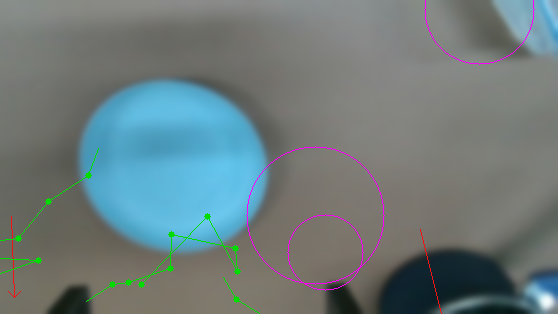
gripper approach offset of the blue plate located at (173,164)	28 cm
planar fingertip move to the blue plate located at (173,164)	left by 6 cm / up by 0 cm
